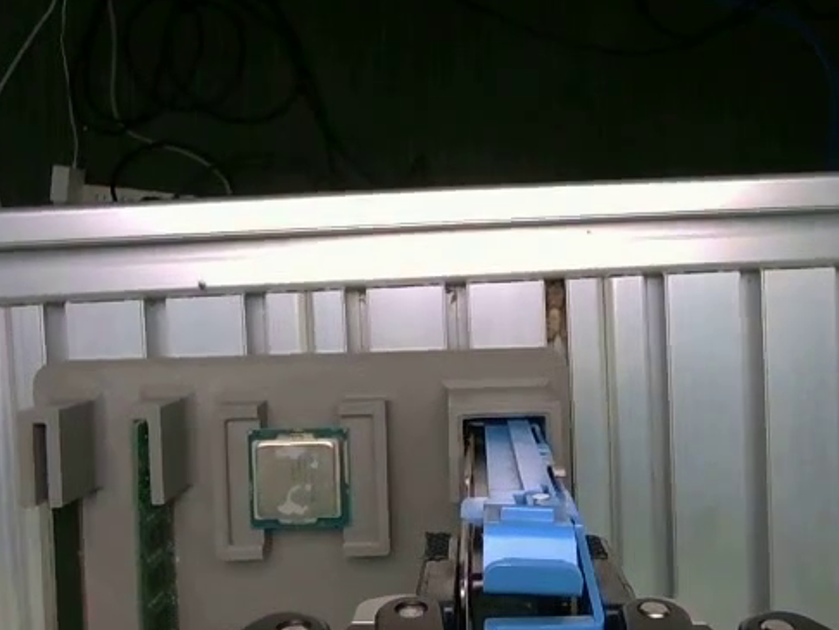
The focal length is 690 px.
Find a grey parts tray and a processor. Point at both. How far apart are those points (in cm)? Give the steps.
Grey parts tray: pixel (123, 384), depth ≈ 26.0 cm
Processor: pixel (297, 480), depth ≈ 25.1 cm
Difference across the image ≈ 7.8 cm
Depth difference = 26.0 - 25.1 = 0.9 cm
Total distance = sqrt(difference across the image^2 + depth difference^2) = sqrt(7.8^2 + 0.9^2) = 7.9 cm
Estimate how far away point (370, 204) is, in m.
0.271
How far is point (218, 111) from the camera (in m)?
1.088
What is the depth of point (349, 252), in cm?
27.2
